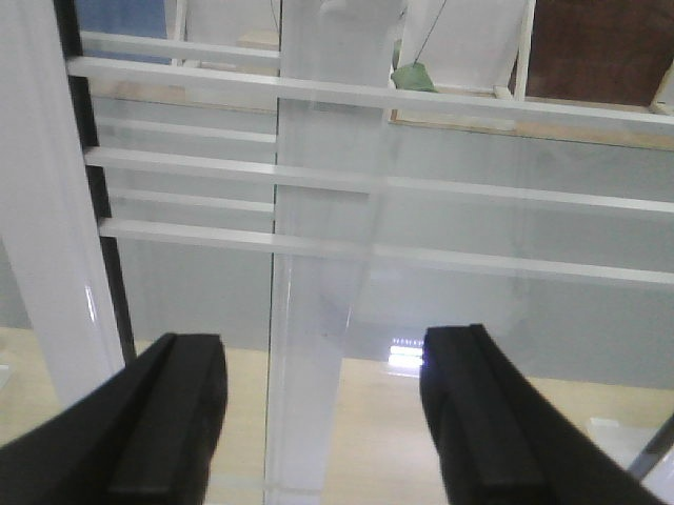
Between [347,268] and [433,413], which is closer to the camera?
[433,413]

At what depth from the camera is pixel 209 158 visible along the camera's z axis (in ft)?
1.333

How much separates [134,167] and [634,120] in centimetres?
36.2

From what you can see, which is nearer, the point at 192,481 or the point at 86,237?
the point at 192,481

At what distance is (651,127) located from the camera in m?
0.359

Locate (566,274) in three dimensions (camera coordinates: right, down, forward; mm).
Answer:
(189, 34, 420)

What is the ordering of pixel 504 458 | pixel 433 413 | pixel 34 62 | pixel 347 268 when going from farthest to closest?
pixel 347 268 > pixel 34 62 > pixel 433 413 > pixel 504 458

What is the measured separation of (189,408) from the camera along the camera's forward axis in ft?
0.295

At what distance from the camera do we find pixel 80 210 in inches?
16.19

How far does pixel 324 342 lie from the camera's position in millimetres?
557

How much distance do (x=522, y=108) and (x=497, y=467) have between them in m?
0.328

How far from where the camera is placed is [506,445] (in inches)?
3.20

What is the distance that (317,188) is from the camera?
41.4 cm

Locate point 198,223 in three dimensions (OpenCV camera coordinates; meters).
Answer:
(-0.109, -0.007, 0.439)

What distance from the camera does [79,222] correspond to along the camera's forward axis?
0.416 m

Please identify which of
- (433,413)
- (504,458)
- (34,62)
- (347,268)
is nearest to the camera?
(504,458)

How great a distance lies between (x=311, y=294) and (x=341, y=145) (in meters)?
0.168

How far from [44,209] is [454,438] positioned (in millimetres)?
395

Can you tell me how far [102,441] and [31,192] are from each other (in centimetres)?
36.8

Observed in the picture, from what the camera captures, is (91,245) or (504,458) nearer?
(504,458)

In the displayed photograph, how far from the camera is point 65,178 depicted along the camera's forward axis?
1.281 feet

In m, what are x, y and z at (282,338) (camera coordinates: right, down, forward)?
(-0.045, 0.105, 0.513)

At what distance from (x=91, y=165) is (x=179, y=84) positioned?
3.73 inches
